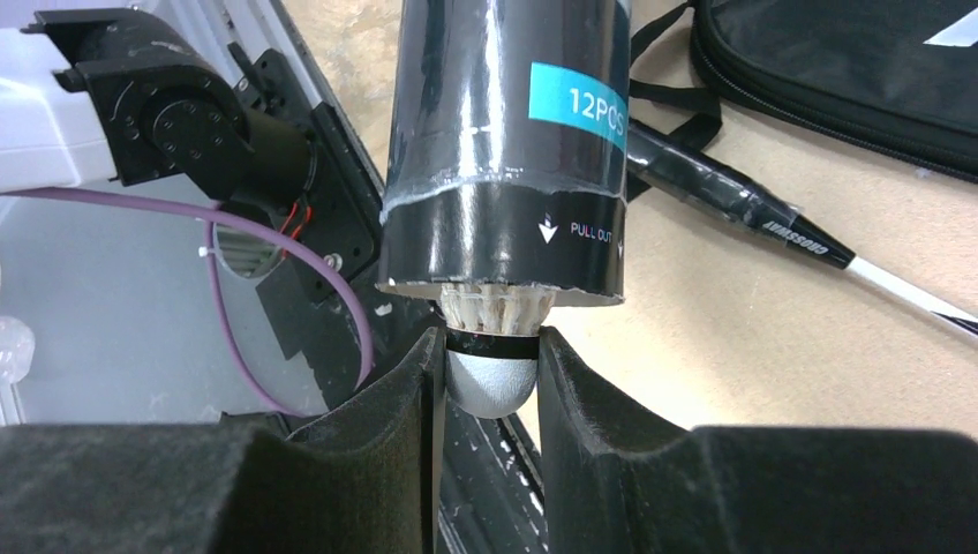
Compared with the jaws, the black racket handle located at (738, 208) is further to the right in the image.
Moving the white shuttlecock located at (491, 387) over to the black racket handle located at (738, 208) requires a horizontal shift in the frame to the right.
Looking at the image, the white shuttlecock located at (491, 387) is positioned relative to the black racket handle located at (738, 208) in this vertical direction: down.
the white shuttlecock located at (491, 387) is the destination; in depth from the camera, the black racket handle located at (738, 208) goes closer
